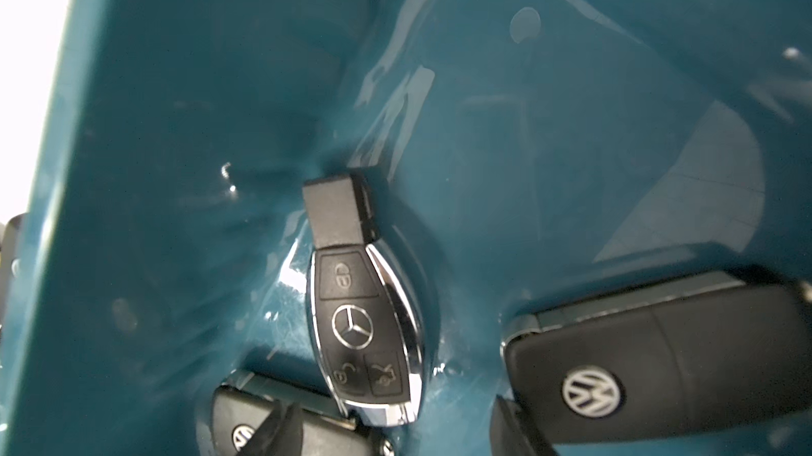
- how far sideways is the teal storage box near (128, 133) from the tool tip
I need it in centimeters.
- 4.3 centimeters to the left
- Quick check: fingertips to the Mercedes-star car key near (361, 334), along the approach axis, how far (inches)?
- 0.6 inches
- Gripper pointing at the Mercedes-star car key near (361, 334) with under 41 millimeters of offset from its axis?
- Yes
